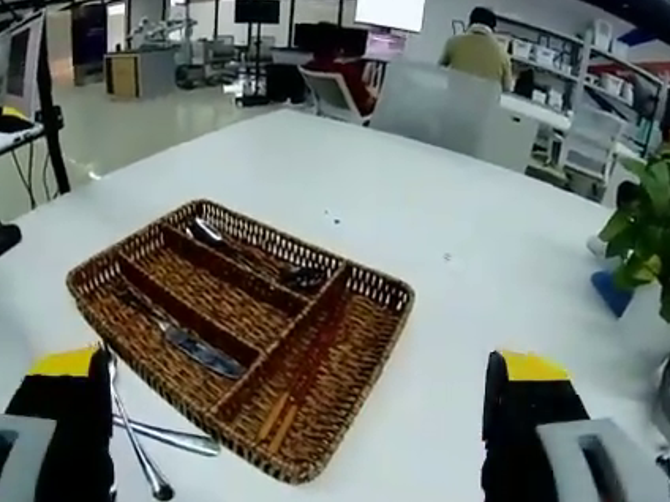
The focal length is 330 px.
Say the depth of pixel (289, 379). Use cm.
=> 32.1 centimetres.
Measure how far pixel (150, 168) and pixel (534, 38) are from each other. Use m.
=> Straight line: 5.542 metres.
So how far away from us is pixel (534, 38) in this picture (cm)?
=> The camera is 368.3 centimetres from pixel (534, 38).
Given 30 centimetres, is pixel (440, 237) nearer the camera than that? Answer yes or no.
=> No.
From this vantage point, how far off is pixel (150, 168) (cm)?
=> The depth is 66.4 centimetres.
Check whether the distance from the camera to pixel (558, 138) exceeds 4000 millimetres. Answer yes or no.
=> No.
